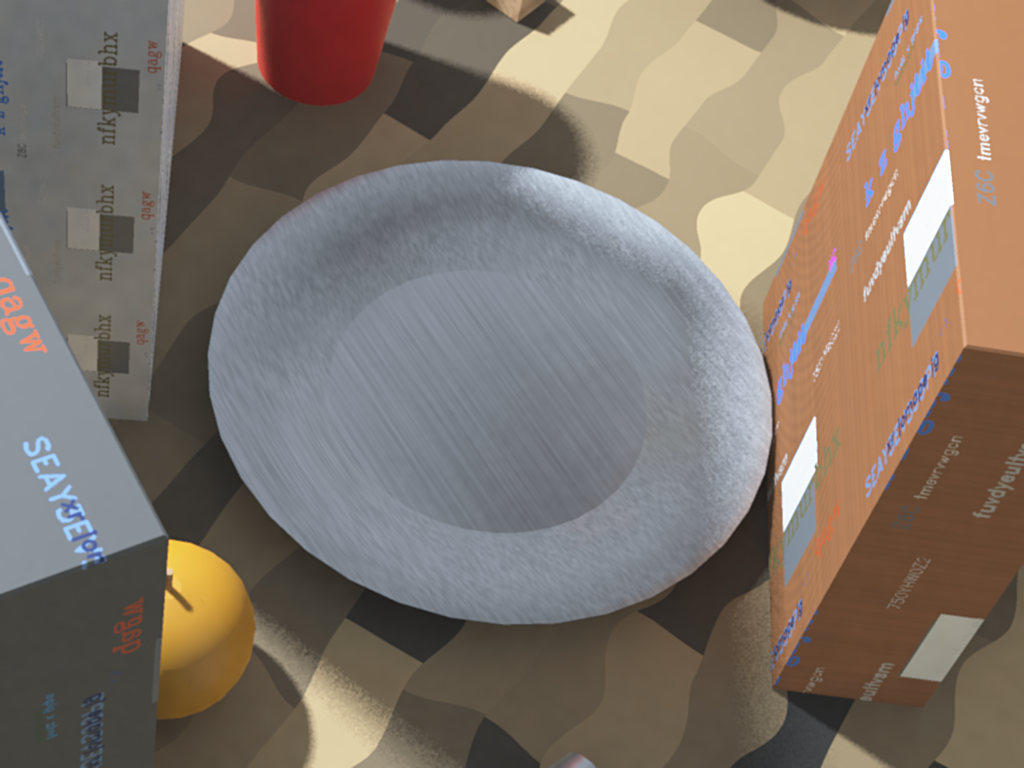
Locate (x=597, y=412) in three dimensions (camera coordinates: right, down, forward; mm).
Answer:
(33, 11, 825)

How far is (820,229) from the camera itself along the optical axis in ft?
2.609

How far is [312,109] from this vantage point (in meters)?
0.900

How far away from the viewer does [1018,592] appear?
814 mm

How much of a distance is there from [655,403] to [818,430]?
0.305 ft

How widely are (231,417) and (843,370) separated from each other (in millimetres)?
224

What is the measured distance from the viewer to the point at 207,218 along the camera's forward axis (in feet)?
2.806

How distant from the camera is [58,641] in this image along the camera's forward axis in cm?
44.6

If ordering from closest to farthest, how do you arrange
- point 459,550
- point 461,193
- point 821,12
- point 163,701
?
point 163,701
point 459,550
point 461,193
point 821,12

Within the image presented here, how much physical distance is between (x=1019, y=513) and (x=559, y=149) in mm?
313

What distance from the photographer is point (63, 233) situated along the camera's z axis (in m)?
0.703

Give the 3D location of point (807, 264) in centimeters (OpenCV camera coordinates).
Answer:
(11.3, -4.6, 80.8)

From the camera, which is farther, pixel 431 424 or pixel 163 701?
pixel 431 424

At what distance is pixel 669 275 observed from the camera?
859 mm

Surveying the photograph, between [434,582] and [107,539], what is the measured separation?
13.02 inches

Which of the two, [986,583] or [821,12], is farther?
[821,12]

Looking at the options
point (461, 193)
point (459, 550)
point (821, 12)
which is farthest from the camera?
point (821, 12)

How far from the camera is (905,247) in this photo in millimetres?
678

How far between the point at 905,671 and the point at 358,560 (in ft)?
0.654

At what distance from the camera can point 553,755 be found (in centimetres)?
73.9

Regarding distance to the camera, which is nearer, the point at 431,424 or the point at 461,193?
the point at 431,424

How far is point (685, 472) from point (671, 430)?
0.022m

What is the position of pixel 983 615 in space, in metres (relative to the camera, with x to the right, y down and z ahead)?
(0.161, 0.079, 0.721)
